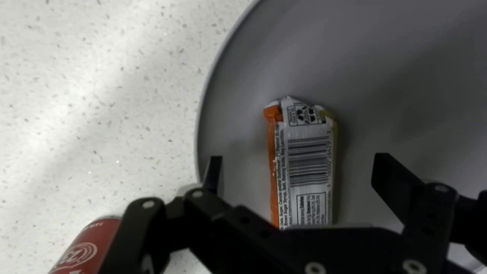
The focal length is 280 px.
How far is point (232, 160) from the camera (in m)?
0.19
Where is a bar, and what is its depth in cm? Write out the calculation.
Position in the image: (304, 152)
Edge pixels: (269, 163), (334, 159)
Size in pixels = sqrt((334 - 269)^2 + (163 - 159)^2) = 65 px
Real size ≈ 4.0 cm
Depth = focal length * real size / size in pixels = 280 * 4.0 / 65 = 17.2 cm
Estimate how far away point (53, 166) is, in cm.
19.5
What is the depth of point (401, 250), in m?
0.07
